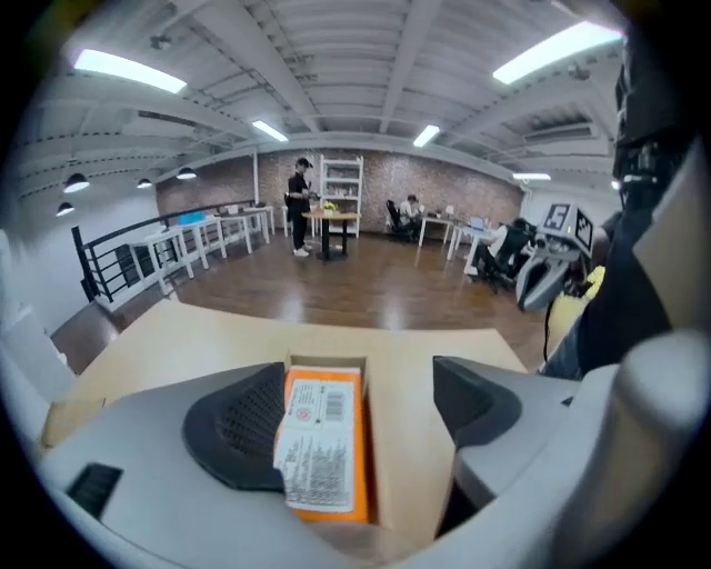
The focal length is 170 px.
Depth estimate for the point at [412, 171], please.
The point at [412, 171] sits about 139.2 inches away.
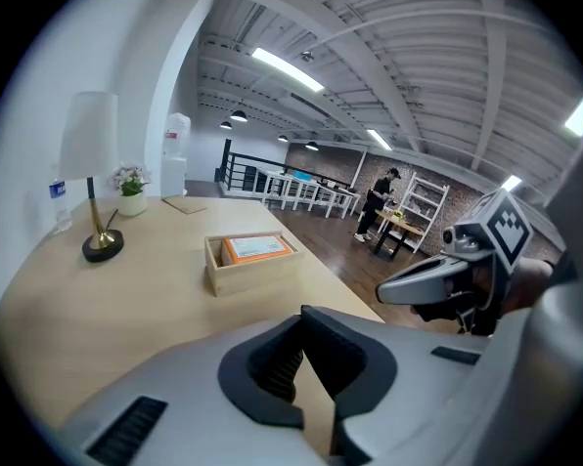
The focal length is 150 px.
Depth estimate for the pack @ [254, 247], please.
The pack @ [254, 247] sits about 12.4 inches away.
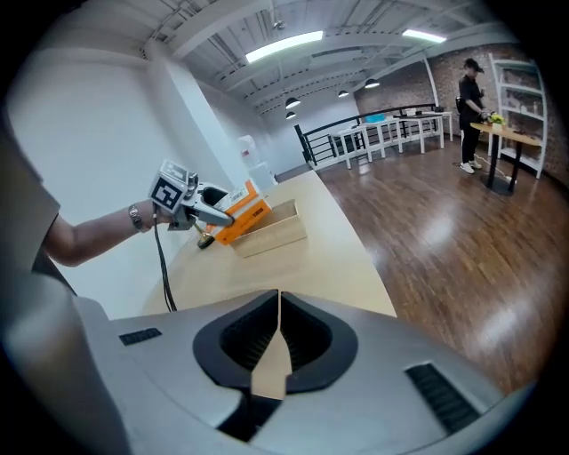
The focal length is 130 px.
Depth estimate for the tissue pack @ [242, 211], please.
The tissue pack @ [242, 211] sits about 11.1 inches away.
